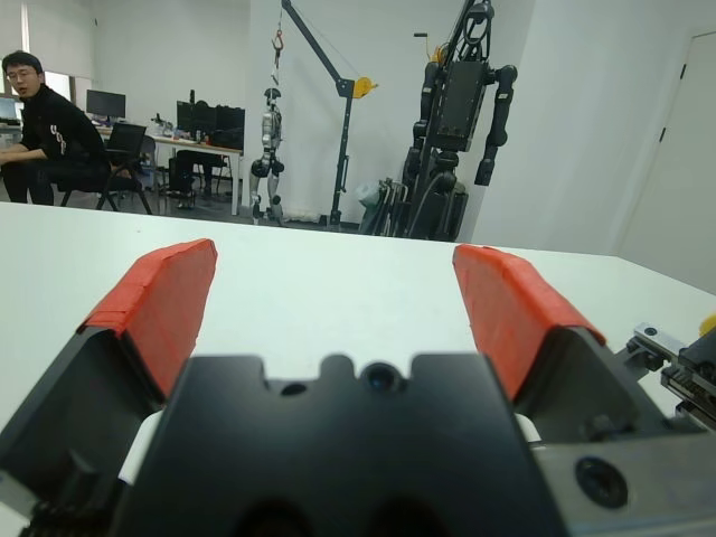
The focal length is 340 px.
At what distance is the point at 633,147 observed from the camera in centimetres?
230.8

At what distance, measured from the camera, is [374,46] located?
2.84m

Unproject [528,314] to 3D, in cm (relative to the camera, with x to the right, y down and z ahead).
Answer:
(4.7, 0.8, 8.3)

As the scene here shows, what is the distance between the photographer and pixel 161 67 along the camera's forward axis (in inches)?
144.80

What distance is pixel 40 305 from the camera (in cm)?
29.3

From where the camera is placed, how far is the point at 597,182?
7.860 ft

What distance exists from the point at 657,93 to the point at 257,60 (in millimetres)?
2919

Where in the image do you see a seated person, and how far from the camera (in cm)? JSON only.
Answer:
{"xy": [45, 123], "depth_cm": 190.1}

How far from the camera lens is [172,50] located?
11.927ft

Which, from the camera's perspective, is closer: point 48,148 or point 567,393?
point 567,393

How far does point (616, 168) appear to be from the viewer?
2.36 metres

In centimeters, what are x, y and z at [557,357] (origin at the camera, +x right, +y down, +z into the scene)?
(5.0, 1.7, 7.6)

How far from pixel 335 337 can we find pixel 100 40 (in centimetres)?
500.1

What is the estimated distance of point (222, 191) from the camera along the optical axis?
3.92 metres

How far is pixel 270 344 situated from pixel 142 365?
0.20 metres

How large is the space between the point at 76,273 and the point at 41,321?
3.94 inches

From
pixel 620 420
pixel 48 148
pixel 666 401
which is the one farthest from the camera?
pixel 48 148

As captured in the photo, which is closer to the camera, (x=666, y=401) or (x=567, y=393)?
(x=567, y=393)
